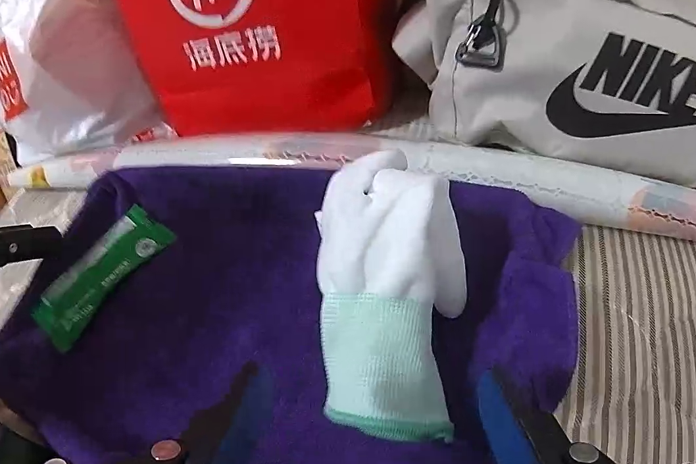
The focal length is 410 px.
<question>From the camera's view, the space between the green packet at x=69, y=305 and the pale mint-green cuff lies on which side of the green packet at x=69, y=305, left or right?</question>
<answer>Right</answer>
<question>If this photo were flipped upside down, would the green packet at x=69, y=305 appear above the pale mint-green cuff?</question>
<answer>No</answer>
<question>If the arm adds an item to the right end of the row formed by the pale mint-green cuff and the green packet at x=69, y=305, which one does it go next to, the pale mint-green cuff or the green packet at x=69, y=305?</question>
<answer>The pale mint-green cuff</answer>
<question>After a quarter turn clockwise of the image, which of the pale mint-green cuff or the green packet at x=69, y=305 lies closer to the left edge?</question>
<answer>The pale mint-green cuff</answer>
